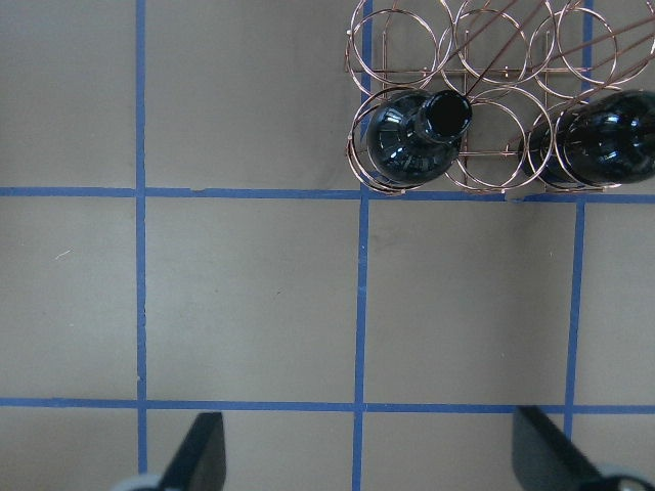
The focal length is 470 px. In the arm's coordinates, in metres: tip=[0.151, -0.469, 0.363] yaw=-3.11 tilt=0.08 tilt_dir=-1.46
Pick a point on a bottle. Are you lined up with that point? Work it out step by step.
Bottle: at (407, 143)
Spot straight below the gripper: (344, 291)
Offset right in the image ~ 0.043 m
Offset up in the image ~ 0.126 m
Image right, in the arm's axes = (cos(yaw), sin(yaw)) = (cos(-3.11), sin(-3.11)) = (-1.000, -0.032)
Image up, in the arm's axes = (-sin(yaw), cos(yaw)) = (0.032, -1.000)
Move = offset right * image right + offset up * image up = 0.043 * (-1.000, -0.032) + 0.126 * (0.032, -1.000) = (-0.039, -0.127) m
Goal = tip + move = (0.151, -0.469) + (-0.039, -0.127) = (0.112, -0.596) m
Length of the move = sqrt((-0.039)**2 + (-0.127)**2) = 0.133 m
Lined up (within 0.02 m)? 0.133 >= 0.02, so no
